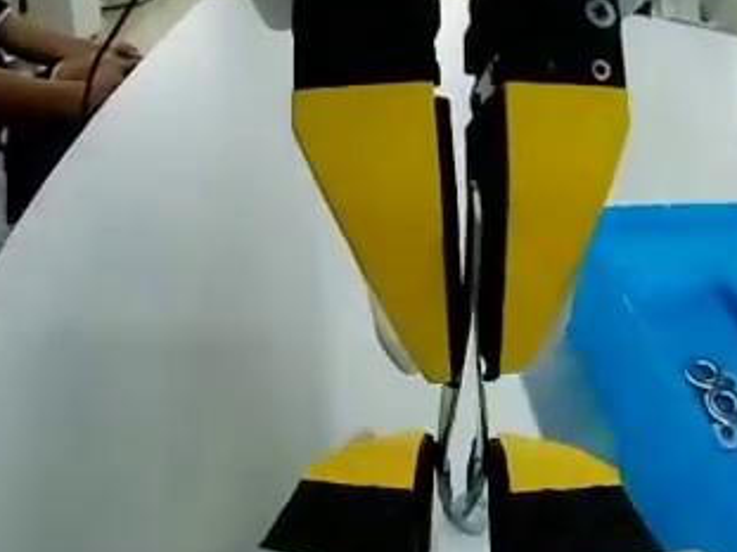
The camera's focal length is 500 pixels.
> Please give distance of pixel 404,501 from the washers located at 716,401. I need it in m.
0.16 m
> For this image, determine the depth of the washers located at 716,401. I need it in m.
0.17 m
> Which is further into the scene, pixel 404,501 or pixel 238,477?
pixel 238,477
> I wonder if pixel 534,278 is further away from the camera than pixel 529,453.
no
